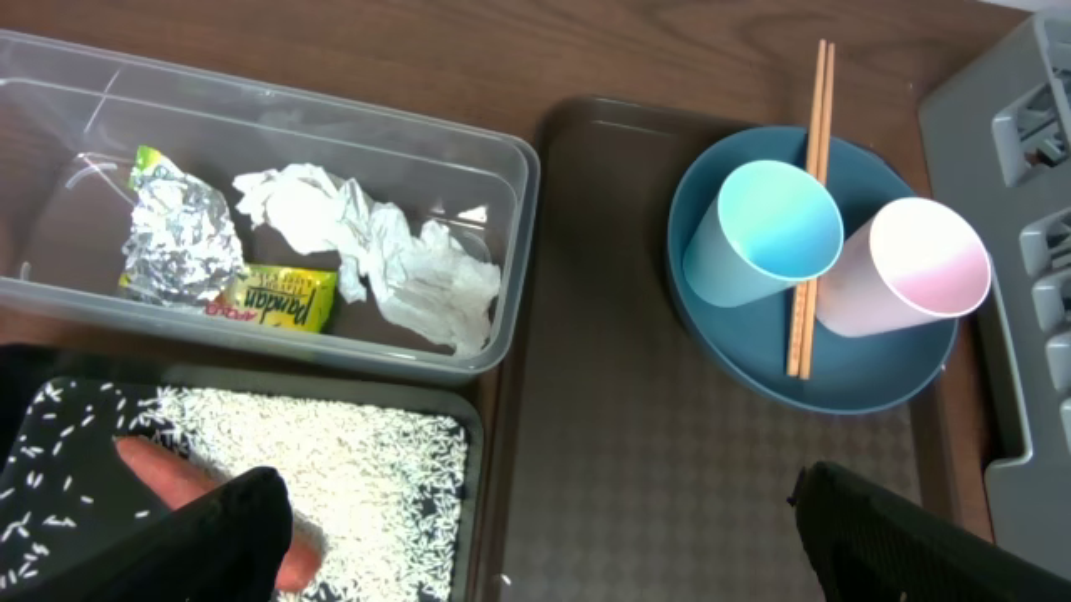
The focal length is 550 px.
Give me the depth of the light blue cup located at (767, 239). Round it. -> The picture puts the light blue cup located at (767, 239) at a depth of 14 inches.
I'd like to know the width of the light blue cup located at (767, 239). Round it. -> The light blue cup located at (767, 239) has a width of 4 inches.
